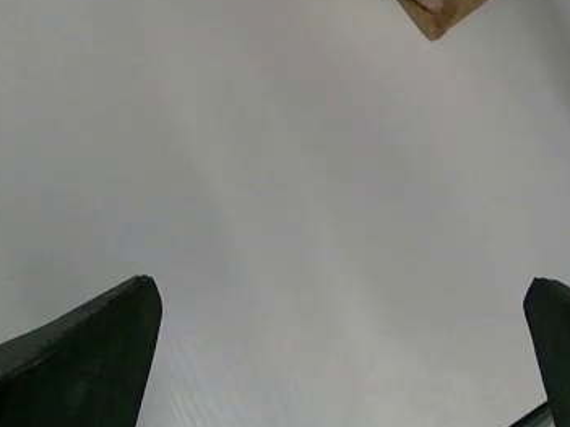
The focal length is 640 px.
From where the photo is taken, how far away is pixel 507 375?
0.413 m

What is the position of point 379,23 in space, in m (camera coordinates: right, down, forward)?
(0.068, -0.137, 0.451)

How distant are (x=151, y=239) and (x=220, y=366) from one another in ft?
0.253

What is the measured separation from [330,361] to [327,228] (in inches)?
3.17

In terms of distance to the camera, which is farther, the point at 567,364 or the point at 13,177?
the point at 13,177

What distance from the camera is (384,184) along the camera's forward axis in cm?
41.6

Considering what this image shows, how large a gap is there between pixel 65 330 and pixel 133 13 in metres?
0.306

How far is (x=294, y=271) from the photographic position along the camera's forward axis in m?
0.376

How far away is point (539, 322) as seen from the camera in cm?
14.0

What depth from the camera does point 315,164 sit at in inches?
15.75

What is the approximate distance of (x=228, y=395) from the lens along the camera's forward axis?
0.342 m

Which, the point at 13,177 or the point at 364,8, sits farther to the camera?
the point at 364,8

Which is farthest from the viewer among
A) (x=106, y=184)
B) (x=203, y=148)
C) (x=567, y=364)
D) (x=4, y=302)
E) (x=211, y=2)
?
(x=211, y=2)

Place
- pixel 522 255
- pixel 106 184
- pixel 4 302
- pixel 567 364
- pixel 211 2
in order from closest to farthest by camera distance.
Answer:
1. pixel 567 364
2. pixel 4 302
3. pixel 106 184
4. pixel 211 2
5. pixel 522 255

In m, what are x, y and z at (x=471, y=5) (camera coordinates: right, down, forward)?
(0.144, -0.160, 0.474)

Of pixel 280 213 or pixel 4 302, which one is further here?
pixel 280 213

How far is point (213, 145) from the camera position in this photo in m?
0.378

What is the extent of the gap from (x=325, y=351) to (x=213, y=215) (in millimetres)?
102

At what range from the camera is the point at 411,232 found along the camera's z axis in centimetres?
41.4

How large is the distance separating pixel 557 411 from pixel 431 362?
27.4cm

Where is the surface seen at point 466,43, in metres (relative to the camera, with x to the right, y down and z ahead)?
(0.142, -0.133, 0.481)

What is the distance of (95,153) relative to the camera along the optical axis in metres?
0.350
